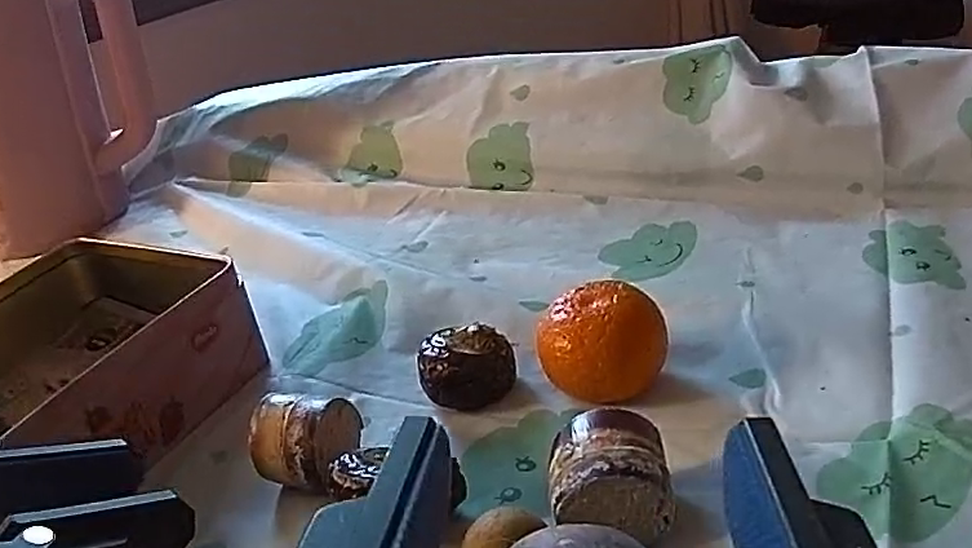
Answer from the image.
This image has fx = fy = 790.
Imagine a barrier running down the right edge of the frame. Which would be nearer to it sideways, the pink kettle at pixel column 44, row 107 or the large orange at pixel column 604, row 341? The large orange
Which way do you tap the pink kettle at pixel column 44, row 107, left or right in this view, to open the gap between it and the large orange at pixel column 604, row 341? Left
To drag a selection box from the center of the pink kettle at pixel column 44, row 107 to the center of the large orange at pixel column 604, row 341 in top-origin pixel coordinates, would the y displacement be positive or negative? Positive
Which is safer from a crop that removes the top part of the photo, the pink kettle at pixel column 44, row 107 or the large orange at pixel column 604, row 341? The large orange
